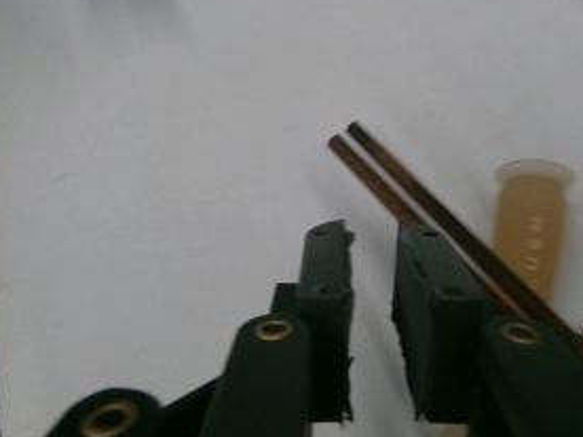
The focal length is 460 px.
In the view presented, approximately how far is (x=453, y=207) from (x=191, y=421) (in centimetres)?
10.3

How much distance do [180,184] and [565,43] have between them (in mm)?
143

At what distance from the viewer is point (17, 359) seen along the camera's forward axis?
0.500 ft

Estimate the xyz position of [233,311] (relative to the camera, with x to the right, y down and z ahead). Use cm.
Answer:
(-1.7, 2.8, 14.1)

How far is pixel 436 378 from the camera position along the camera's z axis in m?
0.069

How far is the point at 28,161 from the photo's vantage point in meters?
0.190

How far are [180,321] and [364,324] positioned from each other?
0.186 feet

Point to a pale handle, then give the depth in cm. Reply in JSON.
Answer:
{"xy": [529, 229], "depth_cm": 11.4}

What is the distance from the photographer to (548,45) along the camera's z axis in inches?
6.05

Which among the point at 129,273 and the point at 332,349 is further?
the point at 129,273

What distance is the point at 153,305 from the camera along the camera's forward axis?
0.489 ft

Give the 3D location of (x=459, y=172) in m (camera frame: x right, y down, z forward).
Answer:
(0.053, -0.015, 0.142)

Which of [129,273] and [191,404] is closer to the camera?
[191,404]

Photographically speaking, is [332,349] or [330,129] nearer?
[332,349]

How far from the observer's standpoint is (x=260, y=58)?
0.602 feet

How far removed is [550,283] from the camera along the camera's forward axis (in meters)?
0.110

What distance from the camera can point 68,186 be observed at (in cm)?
17.9

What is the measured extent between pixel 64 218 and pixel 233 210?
0.065 m
